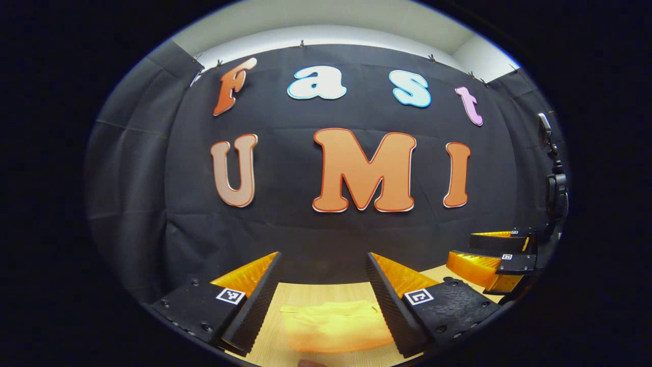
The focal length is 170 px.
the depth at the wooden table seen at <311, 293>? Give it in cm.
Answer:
55.8 cm.
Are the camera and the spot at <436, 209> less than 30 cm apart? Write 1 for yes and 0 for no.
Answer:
0
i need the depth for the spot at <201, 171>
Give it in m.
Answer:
0.558 m.
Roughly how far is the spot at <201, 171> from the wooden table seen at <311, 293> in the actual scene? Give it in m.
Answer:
0.766 m.
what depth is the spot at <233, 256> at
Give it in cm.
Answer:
55.2 cm.
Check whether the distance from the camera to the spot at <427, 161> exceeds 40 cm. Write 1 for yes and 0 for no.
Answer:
1
